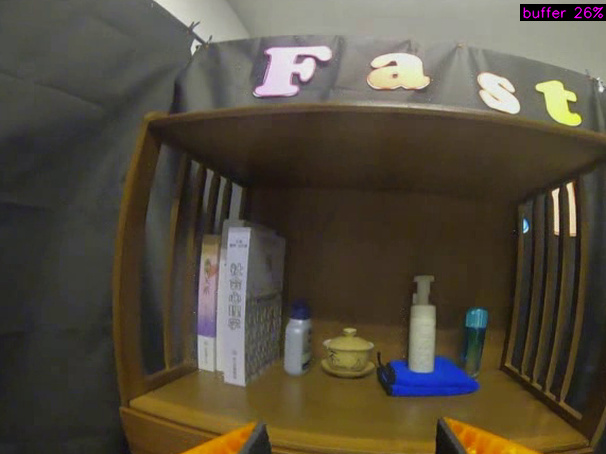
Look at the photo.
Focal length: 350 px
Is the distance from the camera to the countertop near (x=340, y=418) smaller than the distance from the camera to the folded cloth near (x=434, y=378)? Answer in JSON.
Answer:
{"value": true}
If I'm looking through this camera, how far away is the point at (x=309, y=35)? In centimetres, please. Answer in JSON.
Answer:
{"value_cm": 133.0}
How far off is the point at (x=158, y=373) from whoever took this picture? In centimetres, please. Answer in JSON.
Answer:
{"value_cm": 39.5}
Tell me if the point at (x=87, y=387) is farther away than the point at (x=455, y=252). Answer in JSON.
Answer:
{"value": true}
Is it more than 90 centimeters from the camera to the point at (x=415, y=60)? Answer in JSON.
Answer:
{"value": true}
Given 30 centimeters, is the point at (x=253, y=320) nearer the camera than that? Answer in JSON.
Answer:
{"value": false}
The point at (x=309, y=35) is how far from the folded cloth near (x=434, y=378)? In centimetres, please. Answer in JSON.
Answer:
{"value_cm": 154.2}
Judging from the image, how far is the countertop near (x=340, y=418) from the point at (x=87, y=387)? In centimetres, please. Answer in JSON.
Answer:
{"value_cm": 77.0}
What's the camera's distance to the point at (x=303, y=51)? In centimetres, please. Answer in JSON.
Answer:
{"value_cm": 127.2}
